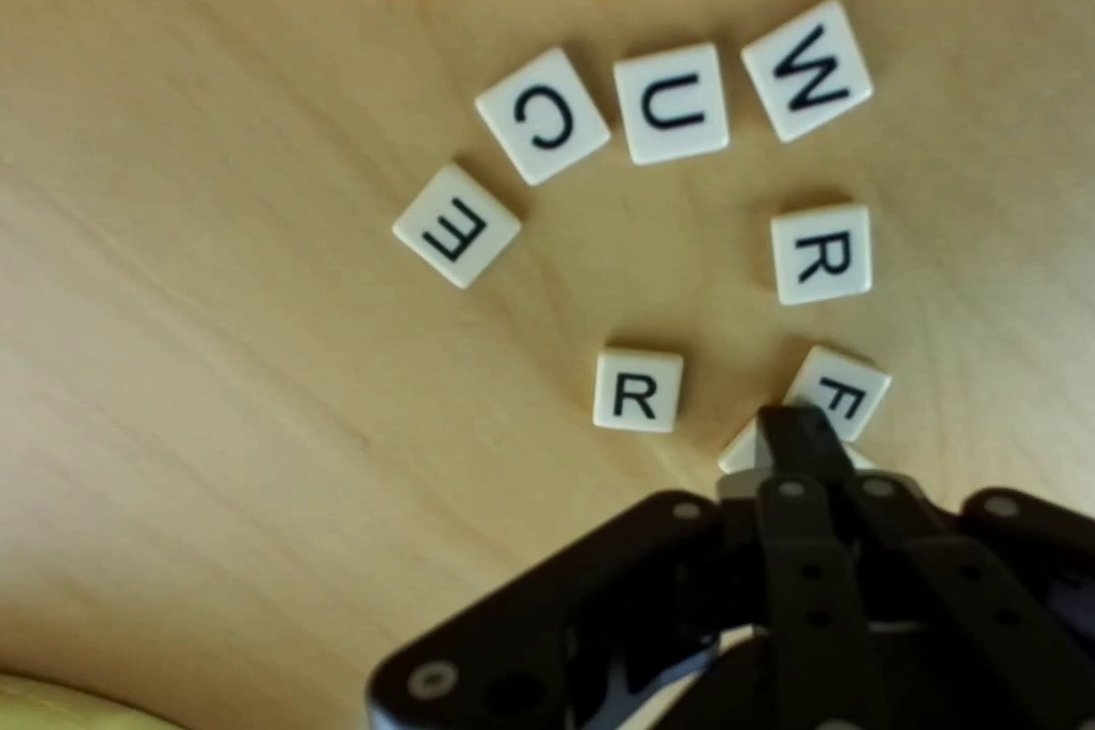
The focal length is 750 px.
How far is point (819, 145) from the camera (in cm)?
14.6
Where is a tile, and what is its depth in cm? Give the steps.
Position in the image: (538, 109)
Endpoints: (515, 72), (572, 162)
Apparent size = sqrt((572 - 515)**2 + (162 - 72)**2) = 107 px
True size ~ 1.9 cm
Distance from the camera = focal length * true size / apparent size = 750 * 1.9 / 107 = 13.3 cm
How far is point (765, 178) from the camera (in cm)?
14.9
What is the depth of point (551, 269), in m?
0.156
